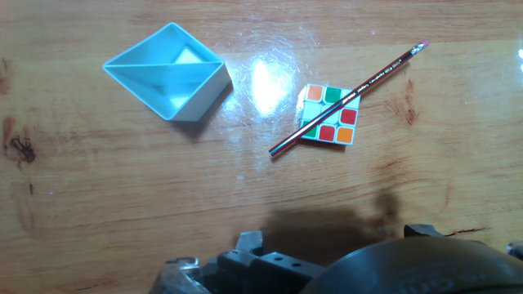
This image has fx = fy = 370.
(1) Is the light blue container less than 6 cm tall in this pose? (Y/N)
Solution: N
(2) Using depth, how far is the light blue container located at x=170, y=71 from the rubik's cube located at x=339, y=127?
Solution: Roughly 17.2 cm
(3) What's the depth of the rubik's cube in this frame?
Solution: Roughly 37.0 cm
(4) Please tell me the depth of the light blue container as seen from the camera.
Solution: Roughly 34.3 cm
